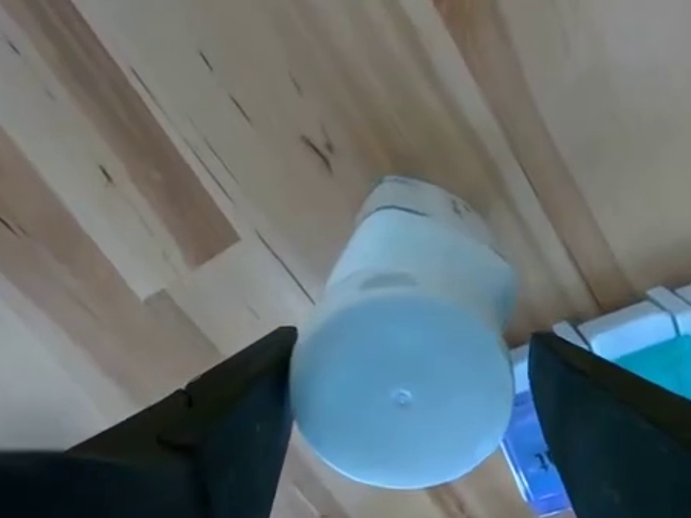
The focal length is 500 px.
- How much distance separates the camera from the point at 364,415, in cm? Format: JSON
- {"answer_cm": 8.6}
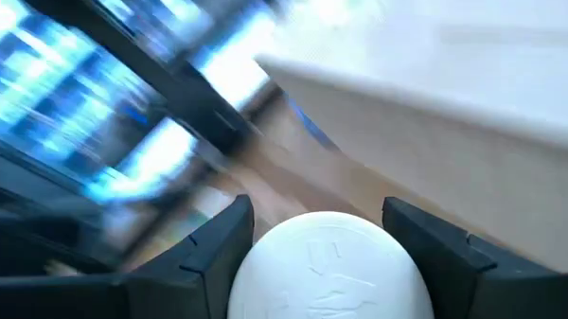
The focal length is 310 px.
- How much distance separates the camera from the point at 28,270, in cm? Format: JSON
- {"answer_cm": 55.1}
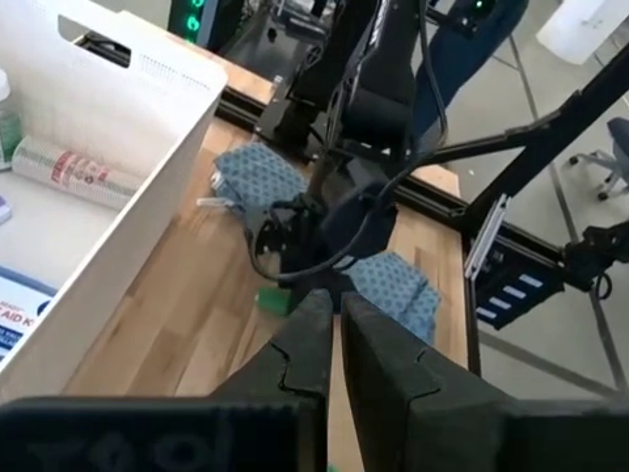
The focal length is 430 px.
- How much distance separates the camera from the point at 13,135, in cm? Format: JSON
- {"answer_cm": 48.3}
